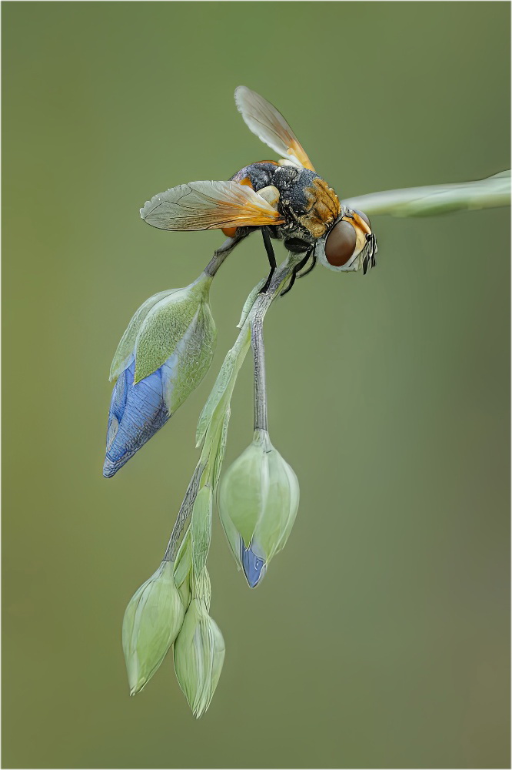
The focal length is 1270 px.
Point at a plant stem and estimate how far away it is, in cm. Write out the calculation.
Position in the image: (228, 389)
Edges: (173, 560), (290, 255)
Apparent size = sqrt((290 - 173)**2 + (560 - 255)**2) = 327 px
True size ~ 1.4 cm
Distance from the camera = focal length * true size / apparent size = 1270 * 1.4 / 327 = 5.4 cm
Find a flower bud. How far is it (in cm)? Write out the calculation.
Position in the image: (158, 366)
Edges: (106, 476), (203, 272)
Apparent size = sqrt((203 - 106)**2 + (476 - 272)**2) = 226 px
True size ~ 1.0 cm
Distance from the camera = focal length * true size / apparent size = 1270 * 1.0 / 226 = 5.6 cm
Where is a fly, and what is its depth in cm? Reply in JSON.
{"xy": [272, 203], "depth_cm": 6.1}
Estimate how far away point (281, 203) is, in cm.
6.0
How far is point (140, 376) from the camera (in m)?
0.06
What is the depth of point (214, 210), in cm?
5.7
